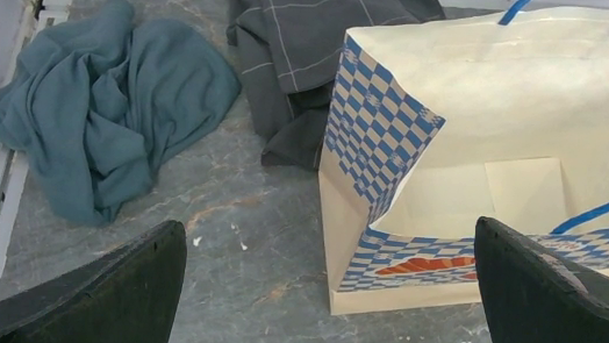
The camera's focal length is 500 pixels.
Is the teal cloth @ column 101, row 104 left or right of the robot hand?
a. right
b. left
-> b
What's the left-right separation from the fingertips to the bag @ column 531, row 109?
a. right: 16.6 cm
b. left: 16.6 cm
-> a
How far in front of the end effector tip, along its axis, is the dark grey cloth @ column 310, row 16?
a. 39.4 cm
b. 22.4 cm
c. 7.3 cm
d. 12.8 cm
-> a
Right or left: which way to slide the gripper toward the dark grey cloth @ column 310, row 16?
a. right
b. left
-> b
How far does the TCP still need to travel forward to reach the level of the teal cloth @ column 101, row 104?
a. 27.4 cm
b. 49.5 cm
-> a
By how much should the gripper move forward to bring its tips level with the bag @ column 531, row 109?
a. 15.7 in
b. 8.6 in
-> b
